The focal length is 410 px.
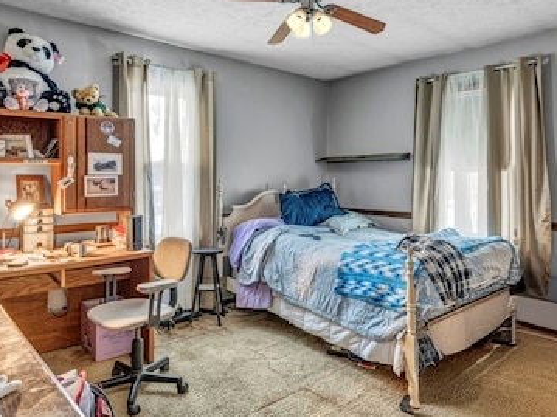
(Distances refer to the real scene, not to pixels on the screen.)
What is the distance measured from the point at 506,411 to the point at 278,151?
340 cm

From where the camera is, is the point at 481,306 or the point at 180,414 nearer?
the point at 180,414

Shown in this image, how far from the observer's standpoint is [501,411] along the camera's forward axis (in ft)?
7.73

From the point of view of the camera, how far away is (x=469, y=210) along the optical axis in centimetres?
401

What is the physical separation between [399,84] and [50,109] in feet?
11.5

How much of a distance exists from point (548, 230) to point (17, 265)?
403 cm

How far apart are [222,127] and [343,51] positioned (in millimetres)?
1479

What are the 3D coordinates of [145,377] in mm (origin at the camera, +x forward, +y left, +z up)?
(2610, 821, -1041)

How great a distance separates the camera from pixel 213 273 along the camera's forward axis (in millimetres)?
4100

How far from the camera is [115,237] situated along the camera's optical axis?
3.32 meters

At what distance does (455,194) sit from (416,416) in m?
2.43

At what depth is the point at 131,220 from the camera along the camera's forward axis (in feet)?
10.5

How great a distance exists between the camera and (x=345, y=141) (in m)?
5.23

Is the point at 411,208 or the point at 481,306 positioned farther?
the point at 411,208

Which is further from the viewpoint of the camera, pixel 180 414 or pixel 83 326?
pixel 83 326

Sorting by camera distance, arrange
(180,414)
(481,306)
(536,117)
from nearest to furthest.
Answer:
(180,414) → (481,306) → (536,117)

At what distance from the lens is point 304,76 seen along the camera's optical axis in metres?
5.13

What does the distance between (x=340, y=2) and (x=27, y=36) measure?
225cm

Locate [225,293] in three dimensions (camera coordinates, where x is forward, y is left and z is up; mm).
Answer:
(4482, 560, -909)

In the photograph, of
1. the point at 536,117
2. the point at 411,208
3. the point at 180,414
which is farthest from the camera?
the point at 411,208

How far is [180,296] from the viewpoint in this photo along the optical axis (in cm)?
397

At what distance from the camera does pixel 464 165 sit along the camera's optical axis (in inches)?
159

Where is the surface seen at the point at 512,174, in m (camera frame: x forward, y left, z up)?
(3.64, -2.12, 0.31)
